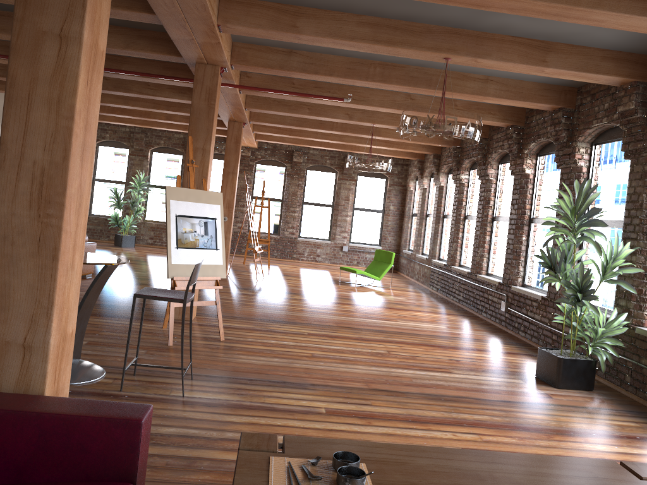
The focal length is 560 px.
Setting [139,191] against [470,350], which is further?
[139,191]

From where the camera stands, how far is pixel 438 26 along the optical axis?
17.8 ft

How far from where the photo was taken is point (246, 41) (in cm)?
667

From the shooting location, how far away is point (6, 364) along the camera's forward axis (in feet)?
7.58

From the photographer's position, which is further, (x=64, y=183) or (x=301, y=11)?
(x=301, y=11)

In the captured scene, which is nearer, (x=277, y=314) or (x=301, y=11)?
(x=301, y=11)

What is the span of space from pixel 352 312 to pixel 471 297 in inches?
107

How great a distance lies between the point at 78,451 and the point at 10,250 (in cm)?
85

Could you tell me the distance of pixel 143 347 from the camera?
535 centimetres

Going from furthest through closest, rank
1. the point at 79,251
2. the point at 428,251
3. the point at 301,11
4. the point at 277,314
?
the point at 428,251, the point at 277,314, the point at 301,11, the point at 79,251

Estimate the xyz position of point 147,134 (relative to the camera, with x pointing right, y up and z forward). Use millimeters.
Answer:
(-4914, 2304, 15632)

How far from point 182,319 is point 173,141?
12.3m

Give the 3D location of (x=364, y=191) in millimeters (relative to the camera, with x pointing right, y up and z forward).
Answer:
(1191, 731, 16362)

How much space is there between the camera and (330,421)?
396 centimetres

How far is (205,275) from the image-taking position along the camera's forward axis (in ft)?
19.3

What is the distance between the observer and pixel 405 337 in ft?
23.4

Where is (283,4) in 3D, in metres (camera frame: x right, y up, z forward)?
(-0.38, 2.01, 5.29)

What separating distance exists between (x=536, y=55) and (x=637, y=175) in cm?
164

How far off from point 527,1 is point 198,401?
3727 millimetres

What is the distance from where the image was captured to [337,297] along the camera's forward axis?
1001cm

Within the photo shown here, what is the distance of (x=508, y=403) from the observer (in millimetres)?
4845

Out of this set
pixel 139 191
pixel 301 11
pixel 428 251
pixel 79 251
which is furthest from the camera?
pixel 139 191

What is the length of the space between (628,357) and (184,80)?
20.2ft
